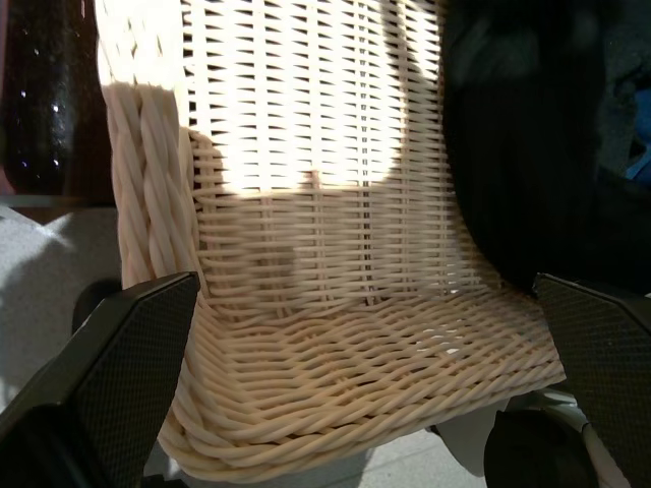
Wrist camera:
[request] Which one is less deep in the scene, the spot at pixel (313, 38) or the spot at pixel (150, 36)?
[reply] the spot at pixel (150, 36)
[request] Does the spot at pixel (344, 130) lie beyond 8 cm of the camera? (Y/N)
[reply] Y
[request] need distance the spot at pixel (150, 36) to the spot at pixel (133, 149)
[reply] 2.9 cm
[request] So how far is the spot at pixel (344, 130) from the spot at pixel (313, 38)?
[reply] 4.0 cm
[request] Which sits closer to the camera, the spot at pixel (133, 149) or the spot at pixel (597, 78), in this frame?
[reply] the spot at pixel (133, 149)
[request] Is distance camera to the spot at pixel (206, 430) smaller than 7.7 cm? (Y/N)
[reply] N
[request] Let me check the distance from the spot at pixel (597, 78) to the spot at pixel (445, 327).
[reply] 13.5 cm
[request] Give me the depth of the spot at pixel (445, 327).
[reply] 19.1 cm
